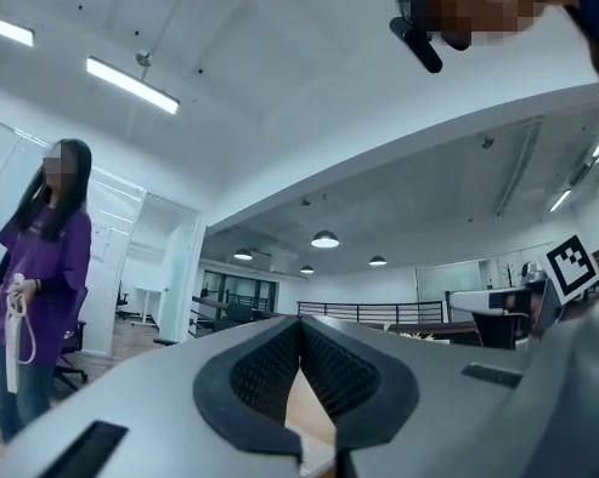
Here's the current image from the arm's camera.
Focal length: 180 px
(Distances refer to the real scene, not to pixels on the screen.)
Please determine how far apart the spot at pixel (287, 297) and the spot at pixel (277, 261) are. approx. 274 centimeters
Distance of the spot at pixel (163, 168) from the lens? approx. 251 centimeters
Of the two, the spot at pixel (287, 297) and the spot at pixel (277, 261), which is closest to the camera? the spot at pixel (277, 261)
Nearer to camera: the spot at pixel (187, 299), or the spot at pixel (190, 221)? the spot at pixel (187, 299)
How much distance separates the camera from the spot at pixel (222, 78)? approx. 197 centimeters
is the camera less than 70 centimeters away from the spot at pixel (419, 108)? no
